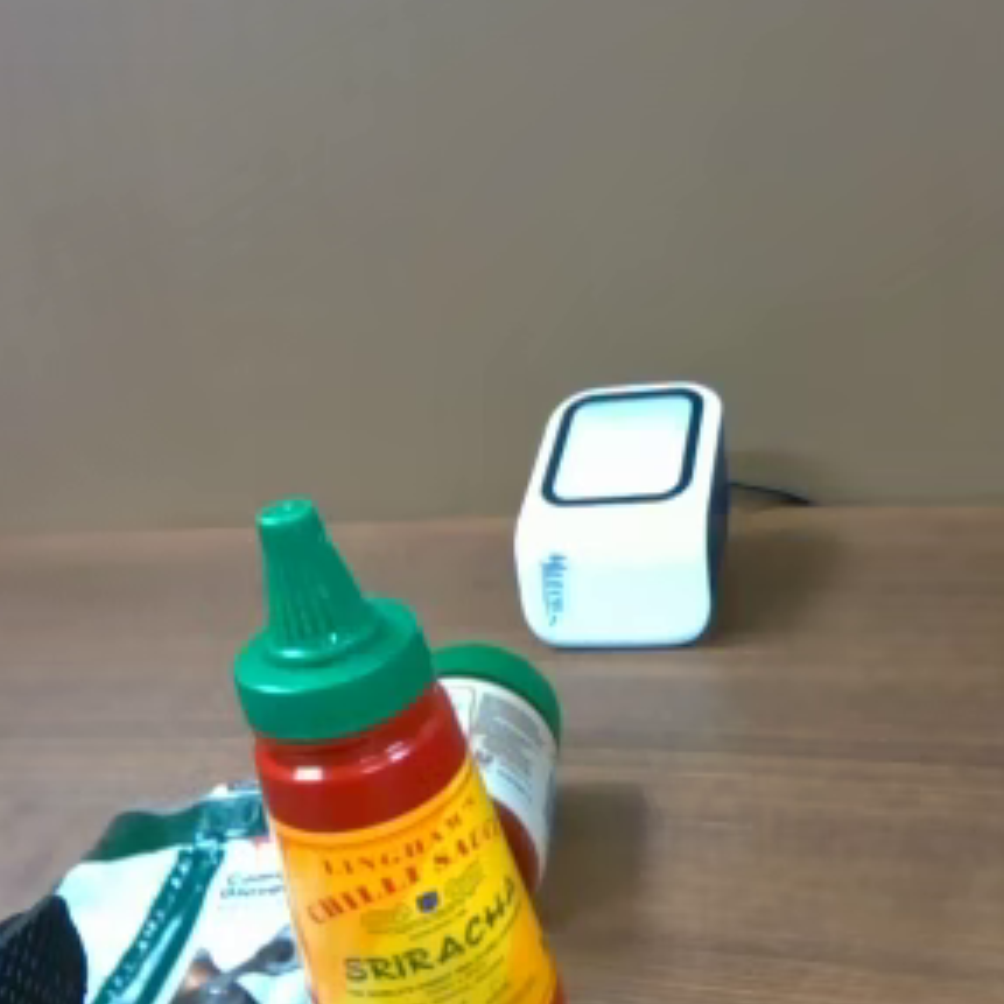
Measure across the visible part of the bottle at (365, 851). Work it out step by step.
Physical size ~ 4.5 cm
Edge pixels: (283, 871), (498, 821)
Size in pixels = sqrt((498 - 283)**2 + (871 - 821)**2) = 221 px
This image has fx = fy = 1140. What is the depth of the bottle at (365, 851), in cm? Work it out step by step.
Distance = focal length * physical size / size in pixels = 1140 * 4.5 / 221 = 23.2 cm
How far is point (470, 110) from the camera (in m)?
0.582
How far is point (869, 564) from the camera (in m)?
0.558
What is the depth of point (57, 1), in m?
0.611
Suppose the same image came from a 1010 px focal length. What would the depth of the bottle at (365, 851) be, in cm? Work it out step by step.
Distance = focal length * physical size / size in pixels = 1010 * 4.5 / 221 = 20.6 cm
